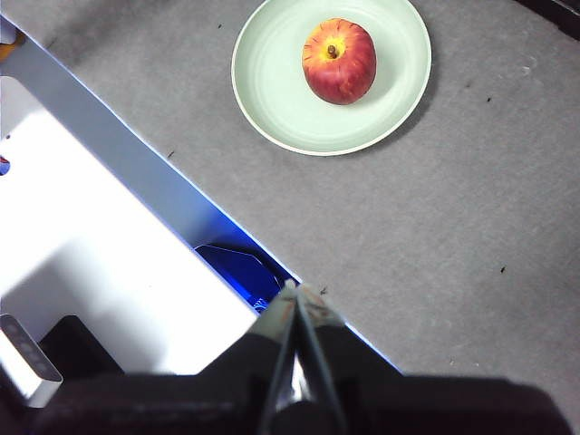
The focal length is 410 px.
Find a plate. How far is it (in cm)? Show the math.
Pixel: (273, 82)
Endpoints: (231, 77), (429, 77)
Size in the image = 429 - 231 = 198 px
True size ~ 20.0 cm
Depth = focal length * true size / size in the image = 410 * 20.0 / 198 = 41.4 cm
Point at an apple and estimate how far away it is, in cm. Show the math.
Pixel: (340, 61)
Endpoints: (302, 61), (376, 61)
Size in the image = 376 - 302 = 74 px
True size ~ 6.8 cm
Depth = focal length * true size / size in the image = 410 * 6.8 / 74 = 37.7 cm
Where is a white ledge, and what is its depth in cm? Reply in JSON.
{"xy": [101, 263], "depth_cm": 42.0}
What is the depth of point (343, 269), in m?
0.39
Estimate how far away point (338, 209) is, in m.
0.40
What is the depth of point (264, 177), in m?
0.42
